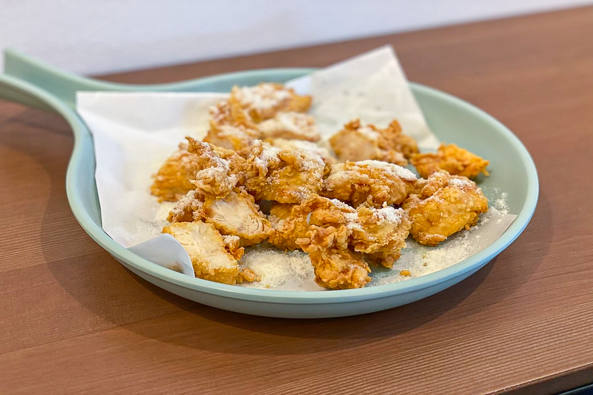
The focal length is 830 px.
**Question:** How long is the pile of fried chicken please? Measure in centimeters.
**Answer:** 17.7 cm

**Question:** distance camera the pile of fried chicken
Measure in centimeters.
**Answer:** 43.9 cm

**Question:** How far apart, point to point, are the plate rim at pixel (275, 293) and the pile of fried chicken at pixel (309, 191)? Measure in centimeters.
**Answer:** 7.6 cm

